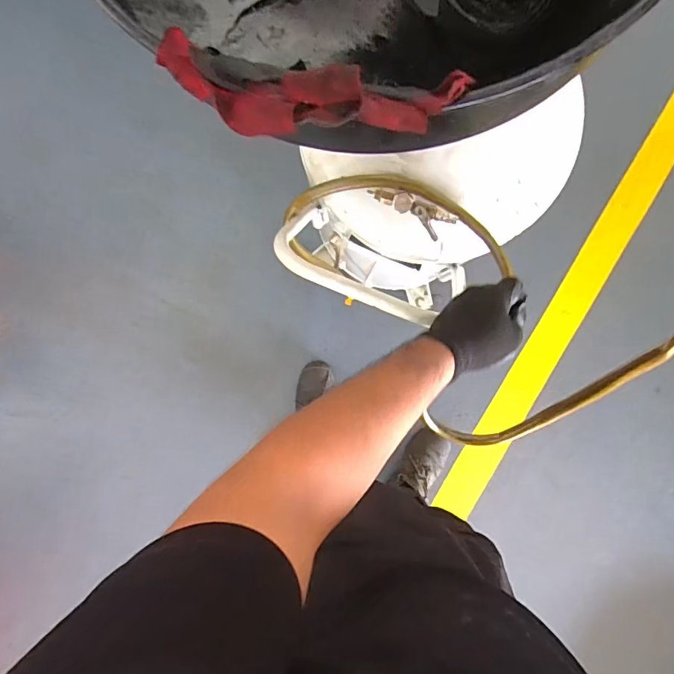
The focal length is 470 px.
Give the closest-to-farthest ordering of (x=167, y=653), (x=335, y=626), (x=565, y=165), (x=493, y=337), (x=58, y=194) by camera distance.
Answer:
(x=167, y=653) < (x=335, y=626) < (x=493, y=337) < (x=565, y=165) < (x=58, y=194)

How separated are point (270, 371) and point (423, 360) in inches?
34.74

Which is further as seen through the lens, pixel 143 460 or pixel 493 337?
pixel 143 460

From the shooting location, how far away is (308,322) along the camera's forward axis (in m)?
1.273

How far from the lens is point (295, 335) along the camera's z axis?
127.3 cm

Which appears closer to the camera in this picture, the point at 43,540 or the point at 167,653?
the point at 167,653

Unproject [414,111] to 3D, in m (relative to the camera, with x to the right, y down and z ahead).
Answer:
(0.038, -0.110, 0.227)

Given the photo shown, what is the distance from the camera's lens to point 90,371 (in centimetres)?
131.9

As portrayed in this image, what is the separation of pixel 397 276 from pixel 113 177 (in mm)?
919

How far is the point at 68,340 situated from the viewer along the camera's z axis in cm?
133.9

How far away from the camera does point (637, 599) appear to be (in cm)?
129.3

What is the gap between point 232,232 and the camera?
129.5 centimetres

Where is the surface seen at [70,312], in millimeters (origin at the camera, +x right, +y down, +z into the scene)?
(-777, -71, 1362)

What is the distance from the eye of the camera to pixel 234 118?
23.3 centimetres

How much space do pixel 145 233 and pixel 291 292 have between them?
1.614 feet

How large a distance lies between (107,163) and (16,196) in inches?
12.06

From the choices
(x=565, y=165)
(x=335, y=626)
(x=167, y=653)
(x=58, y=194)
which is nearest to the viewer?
(x=167, y=653)

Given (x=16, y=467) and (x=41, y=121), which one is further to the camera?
(x=41, y=121)

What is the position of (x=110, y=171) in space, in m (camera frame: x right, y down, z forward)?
(-0.686, -0.503, 1.415)

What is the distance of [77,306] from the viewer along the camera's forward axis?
136.2 centimetres

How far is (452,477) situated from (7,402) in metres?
1.276

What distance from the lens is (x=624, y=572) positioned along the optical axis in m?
1.300

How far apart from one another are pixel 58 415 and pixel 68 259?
45.9 cm
